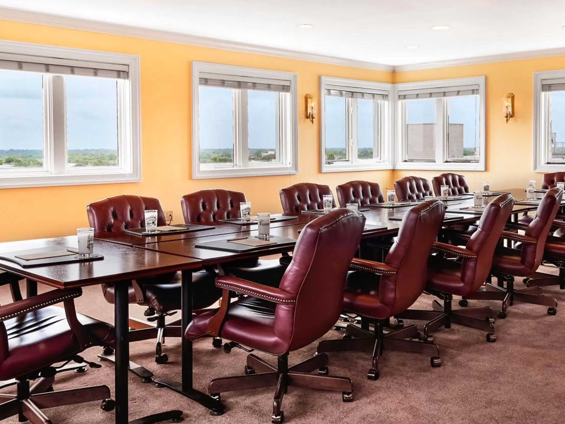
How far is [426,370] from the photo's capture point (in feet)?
11.4

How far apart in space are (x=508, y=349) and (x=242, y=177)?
15.4 ft

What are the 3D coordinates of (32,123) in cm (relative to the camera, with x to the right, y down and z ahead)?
(-245, -86, 627)

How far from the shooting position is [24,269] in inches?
105

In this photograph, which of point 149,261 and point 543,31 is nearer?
point 149,261

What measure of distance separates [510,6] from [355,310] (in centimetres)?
396

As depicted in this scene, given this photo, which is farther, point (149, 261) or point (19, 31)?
point (19, 31)

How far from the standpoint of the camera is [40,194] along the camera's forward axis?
20.2ft

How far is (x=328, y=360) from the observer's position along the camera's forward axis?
3.39 m

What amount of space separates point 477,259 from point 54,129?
4.40 meters

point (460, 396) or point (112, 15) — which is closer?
point (460, 396)

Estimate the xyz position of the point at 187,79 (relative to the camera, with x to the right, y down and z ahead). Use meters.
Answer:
(-1.08, -1.49, 7.28)

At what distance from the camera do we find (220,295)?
3844 mm

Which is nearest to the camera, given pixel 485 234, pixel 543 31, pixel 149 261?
pixel 149 261

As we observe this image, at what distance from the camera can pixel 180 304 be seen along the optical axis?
3.47 m

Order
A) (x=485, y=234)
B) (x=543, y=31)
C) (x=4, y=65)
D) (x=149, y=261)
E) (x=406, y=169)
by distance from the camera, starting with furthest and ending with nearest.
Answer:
(x=406, y=169) → (x=543, y=31) → (x=4, y=65) → (x=485, y=234) → (x=149, y=261)

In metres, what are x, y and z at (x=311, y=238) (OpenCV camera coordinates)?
(0.12, 0.11, 2.65)

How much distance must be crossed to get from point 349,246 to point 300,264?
1.00 ft

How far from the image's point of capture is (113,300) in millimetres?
3593

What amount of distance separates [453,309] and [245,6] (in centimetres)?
327

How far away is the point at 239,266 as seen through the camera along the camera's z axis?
4.19 meters

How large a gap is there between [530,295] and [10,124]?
192 inches

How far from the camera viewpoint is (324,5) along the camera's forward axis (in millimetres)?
5948
